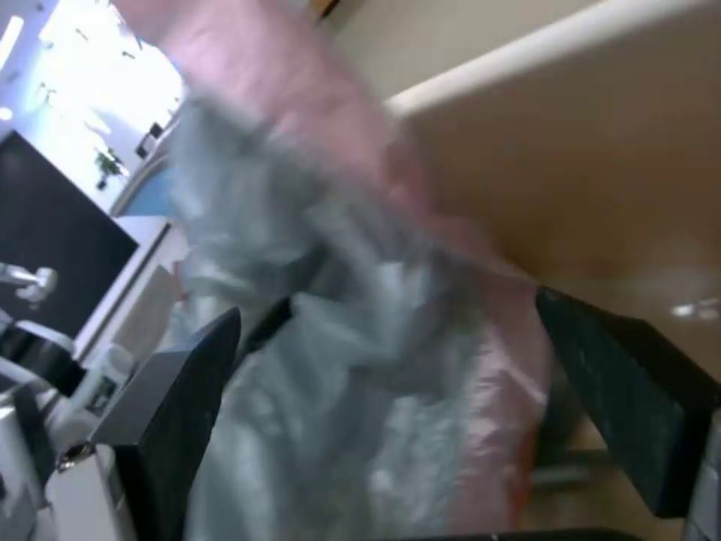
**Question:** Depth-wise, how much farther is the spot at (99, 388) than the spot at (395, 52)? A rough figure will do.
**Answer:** around 1536 millimetres

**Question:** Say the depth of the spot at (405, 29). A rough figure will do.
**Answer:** around 338 millimetres

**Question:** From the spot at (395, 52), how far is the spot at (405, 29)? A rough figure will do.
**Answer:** around 20 millimetres

